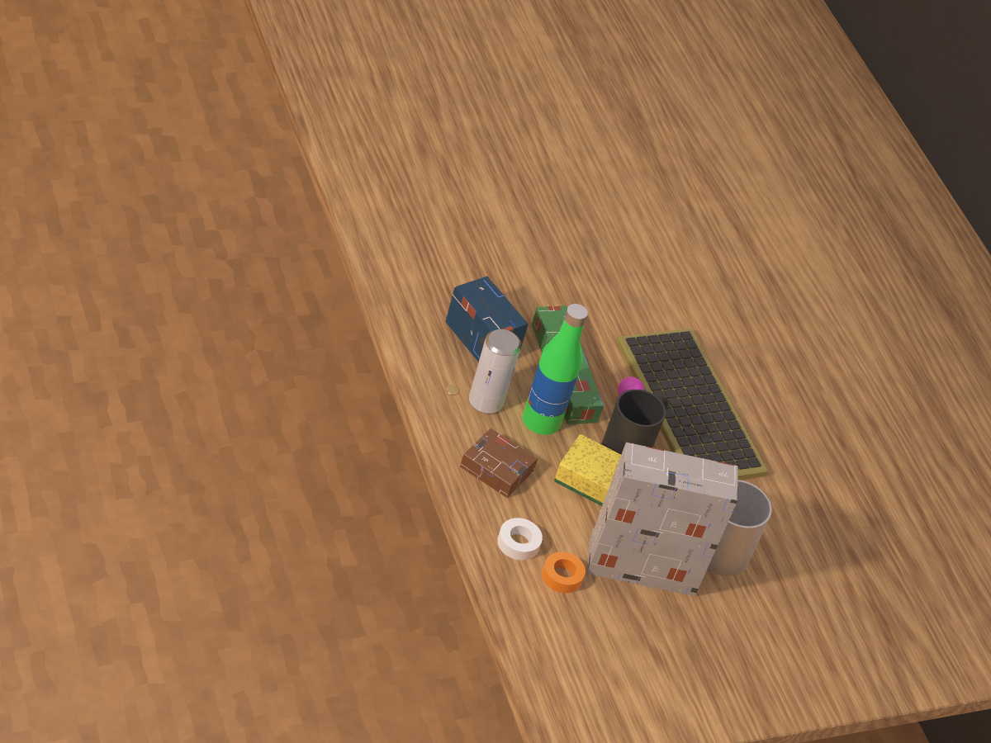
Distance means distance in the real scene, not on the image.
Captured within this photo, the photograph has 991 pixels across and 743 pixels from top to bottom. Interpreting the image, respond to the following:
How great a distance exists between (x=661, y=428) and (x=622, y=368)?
0.437 ft

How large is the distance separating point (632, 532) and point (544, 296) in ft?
1.87

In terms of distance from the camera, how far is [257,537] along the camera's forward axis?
3.93 m

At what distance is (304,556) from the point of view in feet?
12.87

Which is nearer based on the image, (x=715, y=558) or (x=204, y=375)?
(x=715, y=558)

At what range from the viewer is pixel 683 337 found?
128.46 inches

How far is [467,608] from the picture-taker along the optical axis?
3.92 meters

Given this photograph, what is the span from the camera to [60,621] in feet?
12.18

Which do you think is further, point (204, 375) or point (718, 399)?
point (204, 375)

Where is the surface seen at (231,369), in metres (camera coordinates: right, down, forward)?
(-0.536, -0.004, 4.216)

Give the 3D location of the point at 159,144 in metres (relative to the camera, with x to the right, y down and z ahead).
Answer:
(-0.751, -0.509, 4.643)

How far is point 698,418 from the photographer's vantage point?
314.6 cm

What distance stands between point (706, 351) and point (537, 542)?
21.04 inches

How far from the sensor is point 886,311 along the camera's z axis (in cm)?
343.2

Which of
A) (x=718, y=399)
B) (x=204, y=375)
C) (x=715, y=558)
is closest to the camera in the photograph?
(x=715, y=558)

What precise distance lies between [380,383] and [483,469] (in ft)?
4.34

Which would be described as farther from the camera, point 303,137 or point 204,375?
point 204,375

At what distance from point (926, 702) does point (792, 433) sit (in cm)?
49.8

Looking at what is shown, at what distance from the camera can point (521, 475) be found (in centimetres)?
297.9

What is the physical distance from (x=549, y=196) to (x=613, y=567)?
31.48 inches

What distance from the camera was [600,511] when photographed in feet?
9.53

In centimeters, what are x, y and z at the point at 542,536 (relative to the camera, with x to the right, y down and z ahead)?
(6.6, 23.2, 291.8)

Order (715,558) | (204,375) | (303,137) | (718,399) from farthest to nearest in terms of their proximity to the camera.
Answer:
(204,375)
(303,137)
(718,399)
(715,558)
